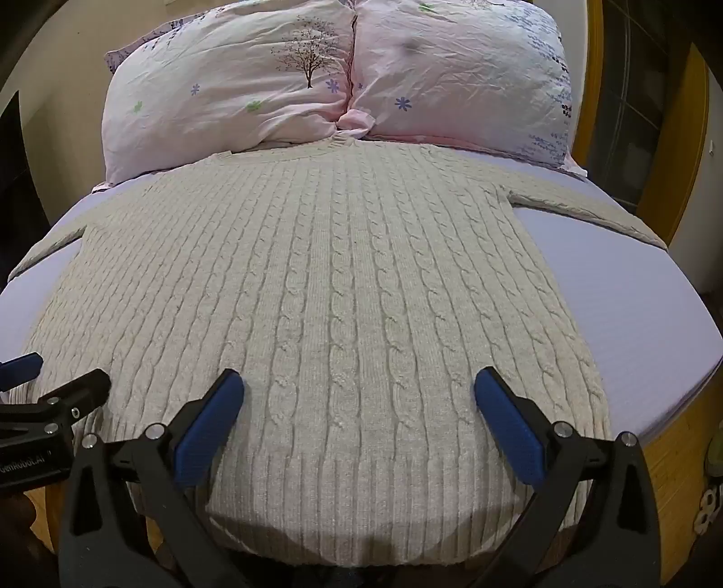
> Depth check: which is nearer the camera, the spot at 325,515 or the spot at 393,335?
The spot at 325,515.
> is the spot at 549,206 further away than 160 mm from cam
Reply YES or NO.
YES.
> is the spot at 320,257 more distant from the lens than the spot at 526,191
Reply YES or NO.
NO.
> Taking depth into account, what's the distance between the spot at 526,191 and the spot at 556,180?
168 mm.
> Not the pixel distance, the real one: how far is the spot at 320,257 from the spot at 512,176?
306 mm.
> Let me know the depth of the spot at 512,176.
315 mm.
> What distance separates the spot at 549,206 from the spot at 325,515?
338 mm.
